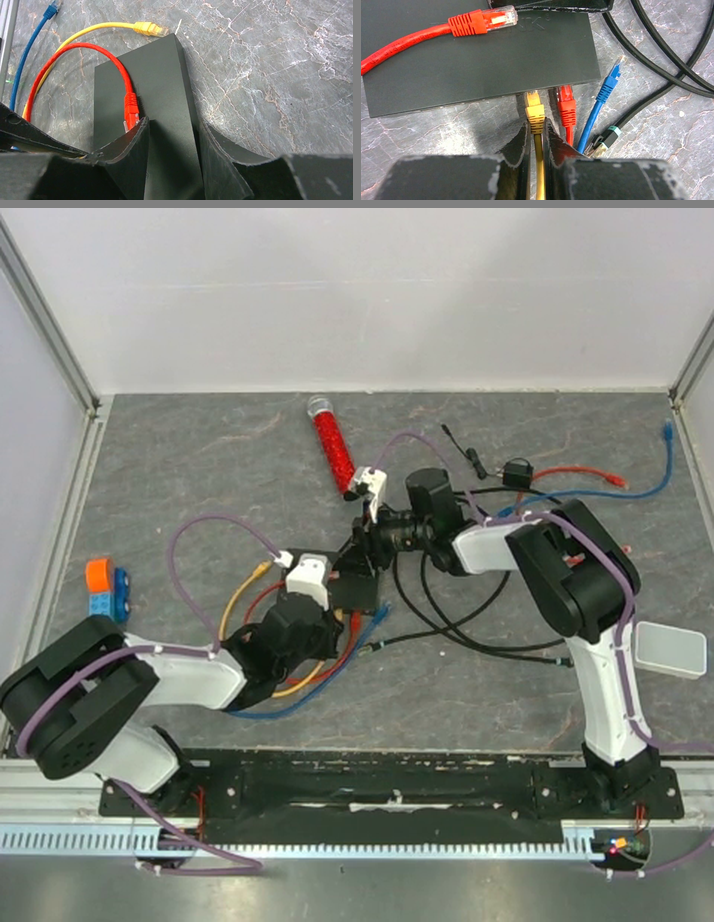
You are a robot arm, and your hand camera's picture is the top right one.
Please tell me the depth of the red-booted plug seen at (566, 106) as seen from the camera. I need it in cm.
It's roughly 14.7 cm from the lens.
Tell me how far into the scene the flat black switch box seen at (477, 62) sits, measured from the camera. I need it in cm.
Around 12.3 cm.
The blue plug seen at (609, 81) or the grey marbled mat seen at (652, 125), farther from camera?
The grey marbled mat.
how far away is the spot at pixel (694, 159) from the camera in this shot
I need it in cm.
I'd estimate 20.0 cm.
Order the spot at pixel (464, 88) and the spot at pixel (679, 129) by distance to the camera: which is closest?
The spot at pixel (464, 88), by the look of it.
What's the z-distance of the switch port seen at (530, 88) from the camera (cm)?
Roughly 13.2 cm.
How far does the spot at pixel (700, 154) lie from the point of view of this shot (cm)?
20.3 cm, roughly.
What is the depth value of the spot at pixel (638, 43) (cm)?
Maybe 19.1 cm.
